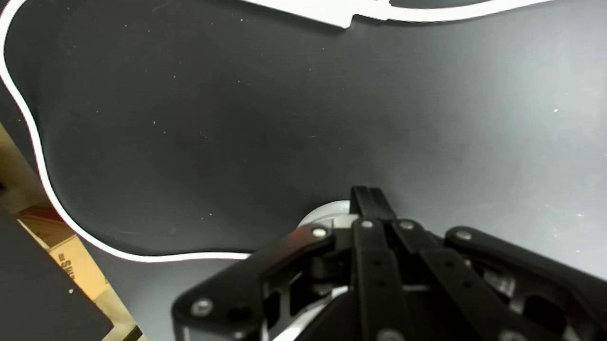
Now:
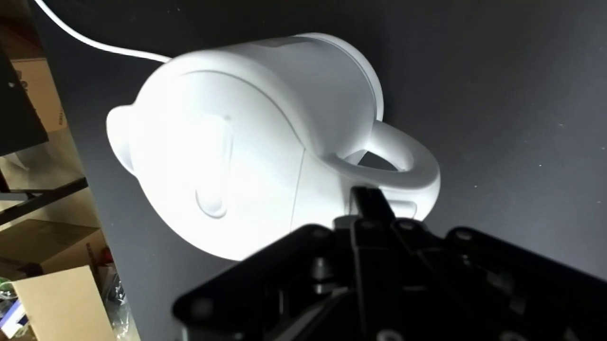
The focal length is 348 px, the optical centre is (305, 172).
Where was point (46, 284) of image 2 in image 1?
out of view
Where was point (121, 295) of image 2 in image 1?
out of view
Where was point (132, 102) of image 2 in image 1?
hidden
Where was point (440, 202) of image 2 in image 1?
hidden
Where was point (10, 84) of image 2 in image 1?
[70, 290]
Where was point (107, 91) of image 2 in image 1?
[166, 291]
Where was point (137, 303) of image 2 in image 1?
out of view
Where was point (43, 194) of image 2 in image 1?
out of view
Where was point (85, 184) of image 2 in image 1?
[143, 329]
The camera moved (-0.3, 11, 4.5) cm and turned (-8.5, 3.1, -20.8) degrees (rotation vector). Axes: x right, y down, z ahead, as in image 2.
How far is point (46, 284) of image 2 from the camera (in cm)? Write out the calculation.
Same point in image 1: out of view, so can't triangulate
Depth ~ 140.9 cm
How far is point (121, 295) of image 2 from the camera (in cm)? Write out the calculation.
Same point in image 1: out of view, so can't triangulate
Depth ~ 160.8 cm
